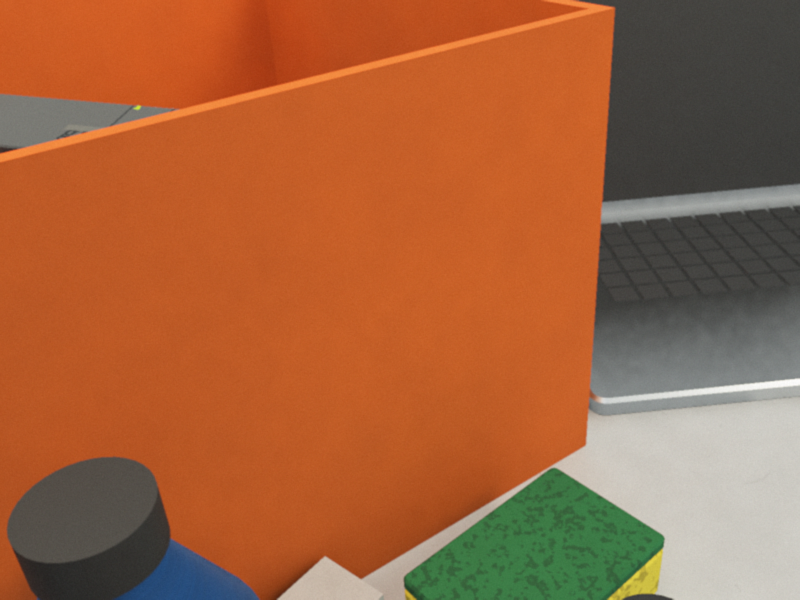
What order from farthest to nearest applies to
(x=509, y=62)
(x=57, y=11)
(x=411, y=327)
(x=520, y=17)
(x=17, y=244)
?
(x=57, y=11)
(x=520, y=17)
(x=411, y=327)
(x=509, y=62)
(x=17, y=244)

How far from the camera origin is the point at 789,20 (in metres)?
0.595

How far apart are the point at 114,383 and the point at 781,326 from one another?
1.291ft

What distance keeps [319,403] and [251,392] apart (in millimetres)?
31

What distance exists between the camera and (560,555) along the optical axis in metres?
0.324

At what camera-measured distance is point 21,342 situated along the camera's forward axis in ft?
0.756

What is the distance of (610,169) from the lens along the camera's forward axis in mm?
624

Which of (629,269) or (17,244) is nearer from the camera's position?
(17,244)

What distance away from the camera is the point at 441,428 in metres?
0.352

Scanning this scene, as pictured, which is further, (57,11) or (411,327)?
(57,11)

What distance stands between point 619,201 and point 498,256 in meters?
0.335

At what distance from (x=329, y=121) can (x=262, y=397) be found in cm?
9.9

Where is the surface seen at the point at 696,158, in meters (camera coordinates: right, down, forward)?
(0.227, -0.108, 0.625)

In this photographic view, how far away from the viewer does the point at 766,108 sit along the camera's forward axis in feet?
2.019

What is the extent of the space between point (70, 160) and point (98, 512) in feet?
0.327

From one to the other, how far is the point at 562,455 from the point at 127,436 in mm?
233

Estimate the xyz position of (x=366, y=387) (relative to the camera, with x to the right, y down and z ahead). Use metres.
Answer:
(-0.013, 0.034, 0.316)

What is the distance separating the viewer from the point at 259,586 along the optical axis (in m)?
0.325

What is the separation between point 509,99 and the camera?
301 millimetres

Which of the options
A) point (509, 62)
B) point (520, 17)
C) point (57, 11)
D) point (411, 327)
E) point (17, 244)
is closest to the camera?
point (17, 244)

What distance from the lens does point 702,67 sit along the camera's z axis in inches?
23.71

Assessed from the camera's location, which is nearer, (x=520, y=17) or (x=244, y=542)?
(x=244, y=542)

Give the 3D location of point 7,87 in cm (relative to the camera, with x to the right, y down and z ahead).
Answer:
(-22.6, -12.2, 47.0)
